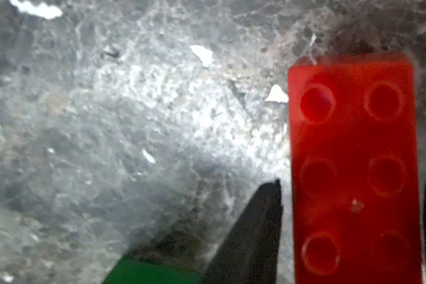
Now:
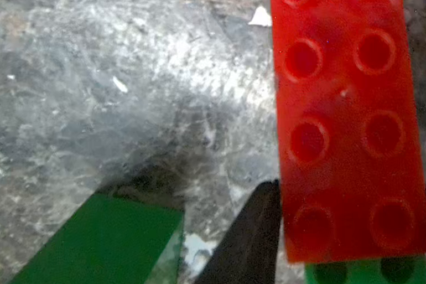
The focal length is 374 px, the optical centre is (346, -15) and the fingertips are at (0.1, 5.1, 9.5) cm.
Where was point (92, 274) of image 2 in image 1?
out of view
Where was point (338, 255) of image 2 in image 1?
out of view
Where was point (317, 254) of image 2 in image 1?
out of view
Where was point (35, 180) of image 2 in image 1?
[67, 246]
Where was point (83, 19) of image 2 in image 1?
[118, 98]
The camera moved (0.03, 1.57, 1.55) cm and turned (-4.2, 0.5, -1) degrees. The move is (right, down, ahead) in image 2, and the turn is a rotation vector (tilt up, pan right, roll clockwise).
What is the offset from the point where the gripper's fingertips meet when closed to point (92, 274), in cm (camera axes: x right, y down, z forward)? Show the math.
In image 1: out of view, so can't triangulate
Estimated depth ≈ 10.1 cm
Right of the camera ≈ -6.9 cm
Down from the camera ≈ 7.3 cm
From the fingertips = (right, down, depth) − fingertips = (-6.9, 7.3, 10.1) − (0.1, 5.1, 9.5) = (-7.0, 2.2, 0.6) cm
Would the fingertips close on that exact spot? no
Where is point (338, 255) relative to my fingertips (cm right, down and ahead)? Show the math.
In image 1: out of view, so can't triangulate
Estimated depth ≈ 8.2 cm
Right of the camera ≈ -0.2 cm
Down from the camera ≈ 5.5 cm
From the fingertips = (right, down, depth) − fingertips = (-0.2, 5.5, 8.2) − (0.1, 5.1, 9.5) = (-0.3, 0.4, -1.3) cm
Would the fingertips close on that exact spot? yes
